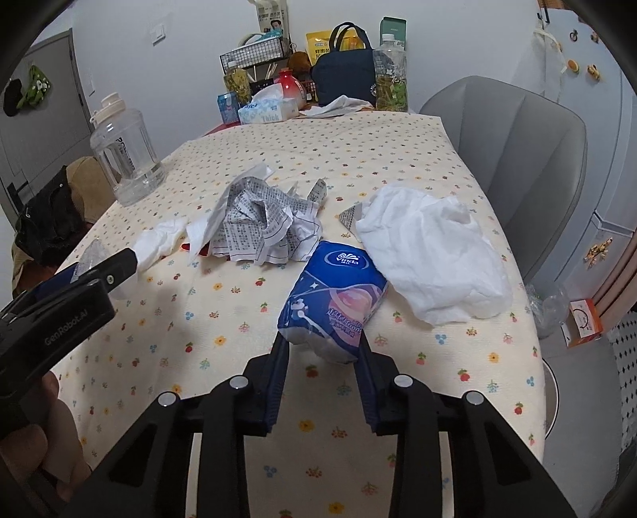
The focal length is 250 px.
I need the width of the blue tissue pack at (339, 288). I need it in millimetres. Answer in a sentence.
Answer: The true width of the blue tissue pack at (339, 288) is 42 millimetres.
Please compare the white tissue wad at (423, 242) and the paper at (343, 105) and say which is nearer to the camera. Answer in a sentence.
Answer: In the depth comparison of the white tissue wad at (423, 242) and the paper at (343, 105), the closer one is the white tissue wad.
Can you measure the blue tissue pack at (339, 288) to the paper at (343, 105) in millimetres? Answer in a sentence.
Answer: The direct distance between the blue tissue pack at (339, 288) and the paper at (343, 105) works out to 646 millimetres.
